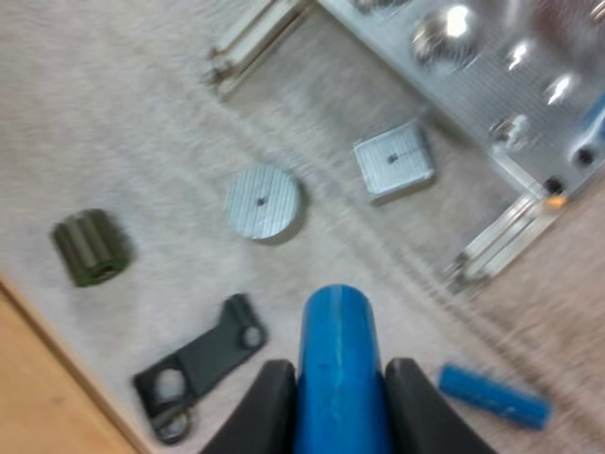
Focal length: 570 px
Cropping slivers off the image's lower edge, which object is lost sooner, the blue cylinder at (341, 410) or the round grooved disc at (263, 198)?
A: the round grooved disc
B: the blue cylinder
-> B: the blue cylinder
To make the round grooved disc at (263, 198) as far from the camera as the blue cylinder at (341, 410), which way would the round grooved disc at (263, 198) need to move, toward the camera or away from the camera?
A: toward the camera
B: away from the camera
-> A: toward the camera
